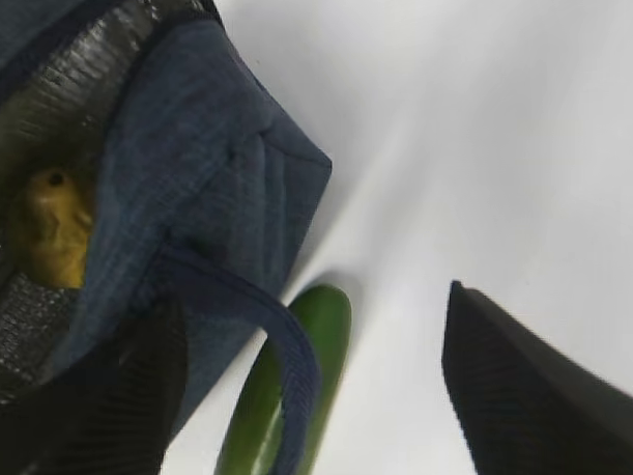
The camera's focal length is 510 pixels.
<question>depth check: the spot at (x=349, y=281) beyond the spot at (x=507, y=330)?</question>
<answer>yes</answer>
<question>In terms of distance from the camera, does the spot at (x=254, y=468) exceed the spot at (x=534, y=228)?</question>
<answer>no</answer>
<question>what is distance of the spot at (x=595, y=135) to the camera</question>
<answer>282 mm</answer>
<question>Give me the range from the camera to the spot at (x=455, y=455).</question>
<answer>284 mm</answer>
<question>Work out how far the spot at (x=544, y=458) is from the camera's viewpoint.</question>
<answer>77 mm</answer>
